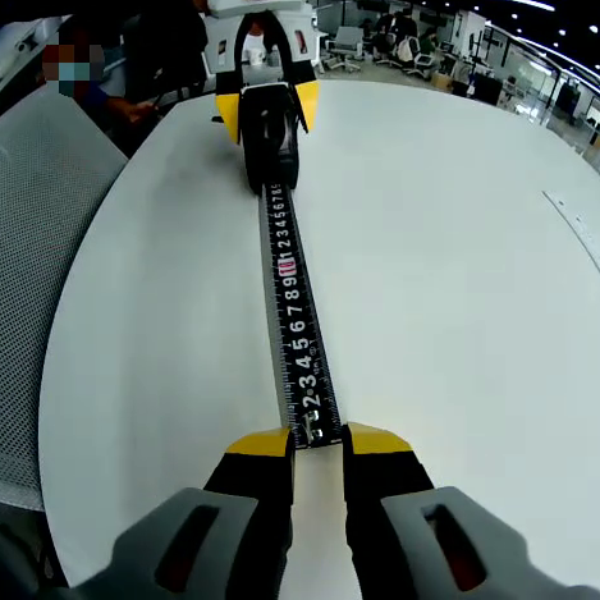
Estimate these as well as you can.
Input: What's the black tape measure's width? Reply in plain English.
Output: It measures about 25 mm.
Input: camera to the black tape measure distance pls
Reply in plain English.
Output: I'd estimate 128 mm.
